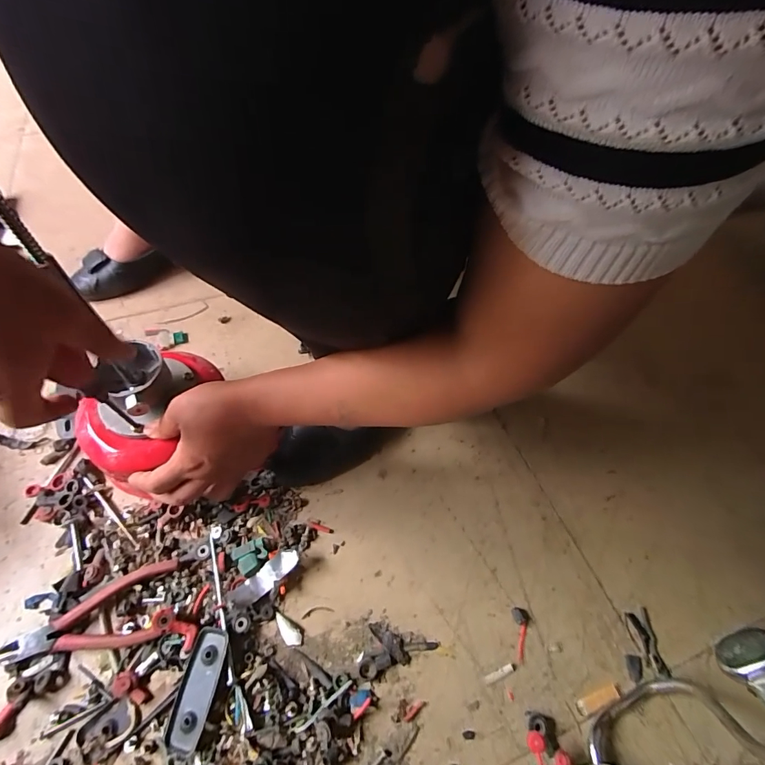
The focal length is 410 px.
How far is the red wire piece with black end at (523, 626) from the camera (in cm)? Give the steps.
Edges: (516, 606), (521, 664)
True size: about 5.2 cm
Size in pixels = sqrt((521 - 516)^2 + (664 - 606)^2) = 58 px
Depth = focal length * true size / size in pixels = 410 * 5.2 / 58 = 36.8 cm
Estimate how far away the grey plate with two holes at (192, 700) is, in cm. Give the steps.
Edges: (217, 628), (176, 756)
True size: about 10.9 cm
Size in pixels = sqrt((217 - 176)^2 + (756 - 628)^2) = 134 px
Depth = focal length * true size / size in pixels = 410 * 10.9 / 134 = 33.4 cm
